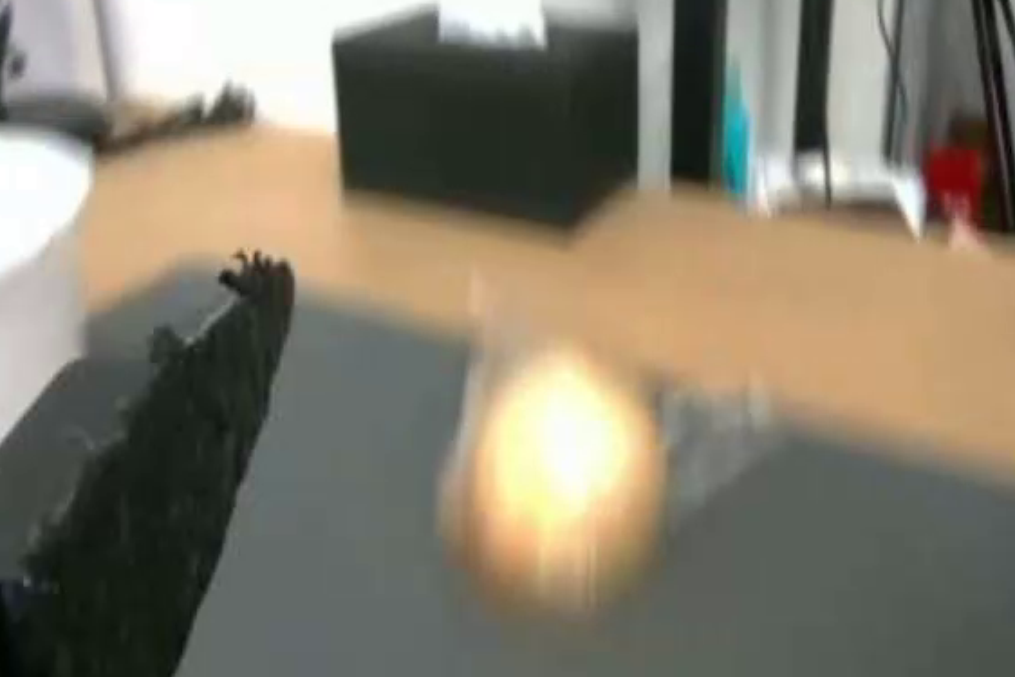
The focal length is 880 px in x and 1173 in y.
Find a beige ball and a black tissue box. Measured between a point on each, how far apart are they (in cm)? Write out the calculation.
Beige ball: pixel (560, 504), depth ≈ 30.7 cm
Black tissue box: pixel (517, 130), depth ≈ 59.7 cm
Difference in the image plane ≈ 14.0 cm
Depth difference = 59.7 - 30.7 = 29.0 cm
Total distance = √(difference in the image plane² + depth difference²) = √(14.0² + 29.0²) = 32.2 cm
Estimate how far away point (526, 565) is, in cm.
30.5
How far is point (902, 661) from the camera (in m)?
0.301
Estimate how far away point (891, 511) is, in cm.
36.5
